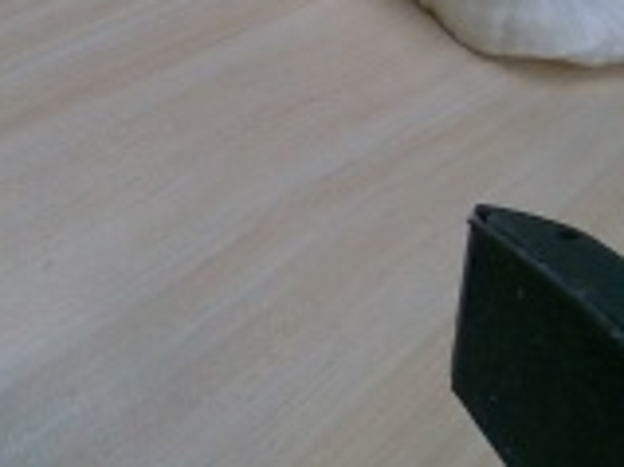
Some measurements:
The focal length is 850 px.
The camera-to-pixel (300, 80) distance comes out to 218mm.
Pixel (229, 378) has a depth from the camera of 160mm.
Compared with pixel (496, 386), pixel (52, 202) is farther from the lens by 63mm.
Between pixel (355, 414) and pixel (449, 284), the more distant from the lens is pixel (449, 284).
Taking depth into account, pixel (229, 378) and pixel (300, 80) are 88mm apart.
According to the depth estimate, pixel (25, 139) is 169mm from the camera.
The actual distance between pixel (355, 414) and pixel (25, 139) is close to 85mm.
